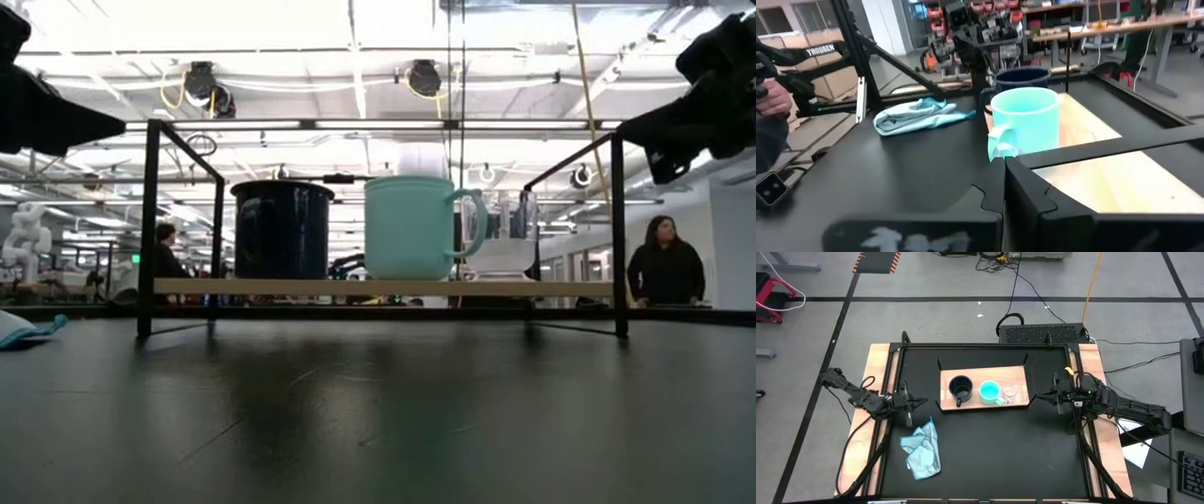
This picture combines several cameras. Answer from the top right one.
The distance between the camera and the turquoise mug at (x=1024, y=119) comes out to 10.1 inches.
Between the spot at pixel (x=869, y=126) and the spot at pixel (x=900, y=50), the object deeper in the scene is the spot at pixel (x=900, y=50).
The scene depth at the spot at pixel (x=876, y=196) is 14.5 inches.
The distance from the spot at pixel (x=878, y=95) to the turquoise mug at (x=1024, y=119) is 25.6 inches.
